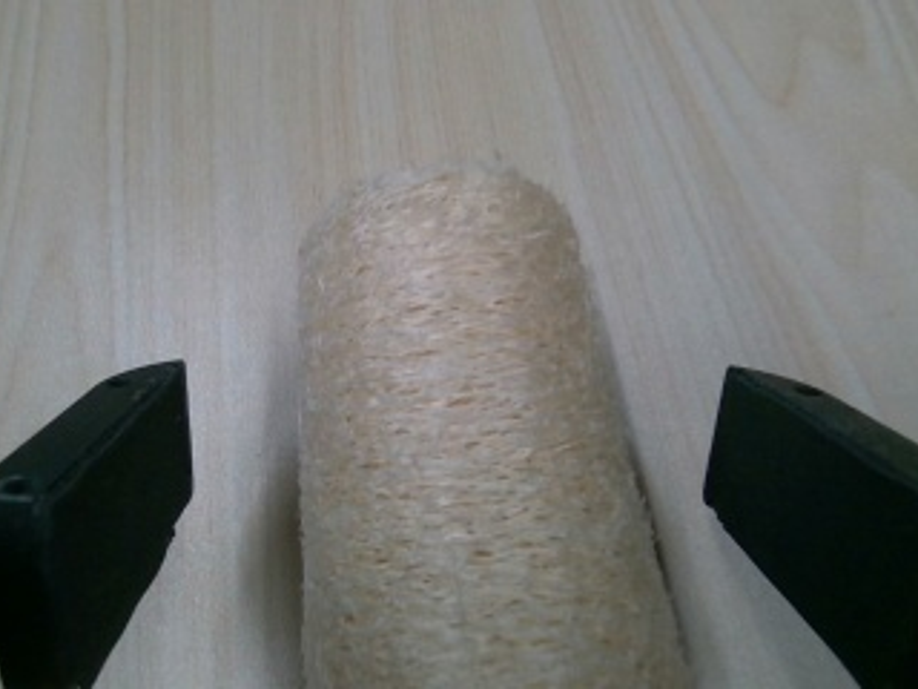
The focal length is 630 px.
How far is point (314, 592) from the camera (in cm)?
7.6
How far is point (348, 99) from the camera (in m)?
0.148
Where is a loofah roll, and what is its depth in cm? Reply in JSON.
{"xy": [483, 575], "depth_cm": 6.6}
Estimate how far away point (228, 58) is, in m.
0.154
